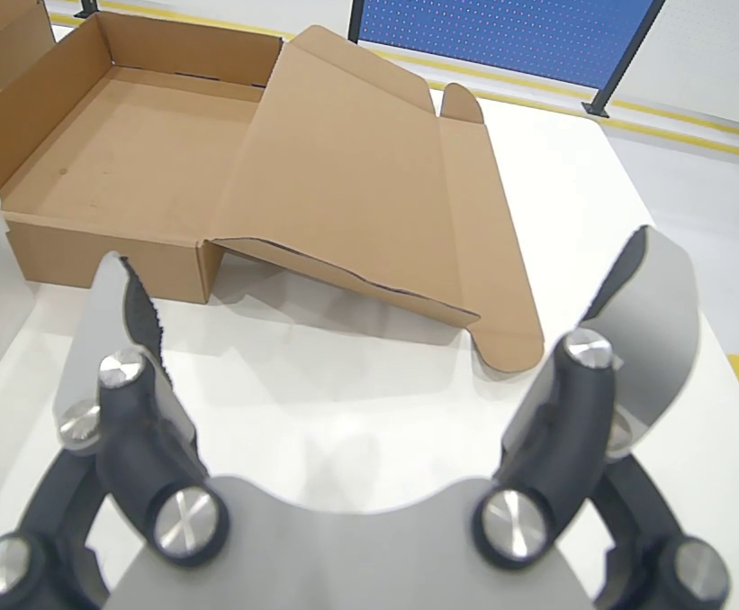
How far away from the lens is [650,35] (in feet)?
6.494

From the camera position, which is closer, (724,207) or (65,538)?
(65,538)

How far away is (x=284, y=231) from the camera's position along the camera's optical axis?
296 millimetres

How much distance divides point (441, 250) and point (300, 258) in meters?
0.149

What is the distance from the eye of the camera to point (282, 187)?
12.44 inches

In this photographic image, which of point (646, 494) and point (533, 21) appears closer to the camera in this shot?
point (646, 494)

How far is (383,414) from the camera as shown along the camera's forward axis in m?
0.296

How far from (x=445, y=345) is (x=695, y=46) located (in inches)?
105.69

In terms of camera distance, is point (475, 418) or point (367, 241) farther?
point (367, 241)

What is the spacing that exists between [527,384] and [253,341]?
19.8cm

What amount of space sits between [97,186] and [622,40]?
2.600 meters

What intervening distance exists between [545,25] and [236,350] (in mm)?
2451

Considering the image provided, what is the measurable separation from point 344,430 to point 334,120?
0.913 feet

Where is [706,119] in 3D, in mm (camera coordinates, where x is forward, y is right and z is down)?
(2418, 2035, -1095)

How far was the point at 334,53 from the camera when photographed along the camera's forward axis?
459 millimetres

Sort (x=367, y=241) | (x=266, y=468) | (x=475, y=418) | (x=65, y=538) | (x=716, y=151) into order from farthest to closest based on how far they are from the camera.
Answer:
1. (x=716, y=151)
2. (x=367, y=241)
3. (x=475, y=418)
4. (x=266, y=468)
5. (x=65, y=538)

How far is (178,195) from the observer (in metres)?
0.369

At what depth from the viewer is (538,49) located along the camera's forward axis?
211.4cm

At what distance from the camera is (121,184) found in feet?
1.196

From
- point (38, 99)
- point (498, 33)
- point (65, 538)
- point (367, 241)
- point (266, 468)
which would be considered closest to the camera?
point (65, 538)

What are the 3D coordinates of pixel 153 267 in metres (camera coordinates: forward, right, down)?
(0.282, -0.143, -0.024)

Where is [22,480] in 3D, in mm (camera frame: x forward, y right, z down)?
(238, -189, 97)

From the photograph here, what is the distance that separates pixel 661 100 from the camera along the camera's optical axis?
2262 mm
